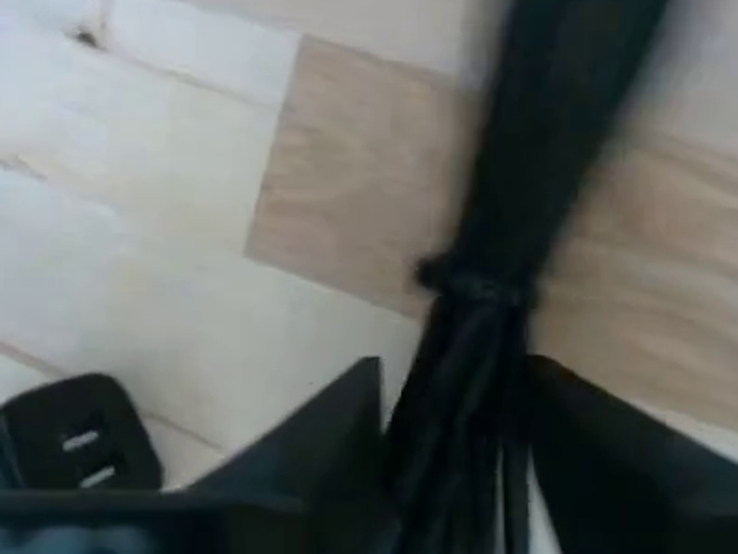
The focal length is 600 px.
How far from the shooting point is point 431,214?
11.9 centimetres

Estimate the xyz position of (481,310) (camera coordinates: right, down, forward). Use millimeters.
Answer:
(19, 6, 102)

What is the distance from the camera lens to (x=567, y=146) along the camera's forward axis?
10.0 cm

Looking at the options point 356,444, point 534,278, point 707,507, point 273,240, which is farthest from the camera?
point 273,240

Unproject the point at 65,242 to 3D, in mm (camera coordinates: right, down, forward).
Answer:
(-72, -8, 145)

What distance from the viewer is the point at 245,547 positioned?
0.039 m

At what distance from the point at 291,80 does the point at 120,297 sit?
0.064m

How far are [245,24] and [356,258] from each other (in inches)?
2.15

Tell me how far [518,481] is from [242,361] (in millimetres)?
65

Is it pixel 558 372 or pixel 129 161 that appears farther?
pixel 129 161

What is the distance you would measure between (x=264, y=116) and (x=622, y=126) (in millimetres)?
72

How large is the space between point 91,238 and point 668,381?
129 mm

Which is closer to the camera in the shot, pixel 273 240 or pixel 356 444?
pixel 356 444

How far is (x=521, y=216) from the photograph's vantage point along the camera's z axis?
10.3cm

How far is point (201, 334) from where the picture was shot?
0.136 metres

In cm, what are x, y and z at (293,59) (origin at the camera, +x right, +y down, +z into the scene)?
(-1.5, -4.5, 12.5)

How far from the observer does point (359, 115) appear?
12.1 cm

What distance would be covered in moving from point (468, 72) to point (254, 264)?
60 mm

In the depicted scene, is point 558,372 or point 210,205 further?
point 210,205

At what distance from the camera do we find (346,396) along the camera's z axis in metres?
0.087

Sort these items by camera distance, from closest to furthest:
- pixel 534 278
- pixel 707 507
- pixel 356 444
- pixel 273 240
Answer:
pixel 707 507
pixel 356 444
pixel 534 278
pixel 273 240

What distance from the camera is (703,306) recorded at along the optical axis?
105 mm

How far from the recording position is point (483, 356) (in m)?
0.102
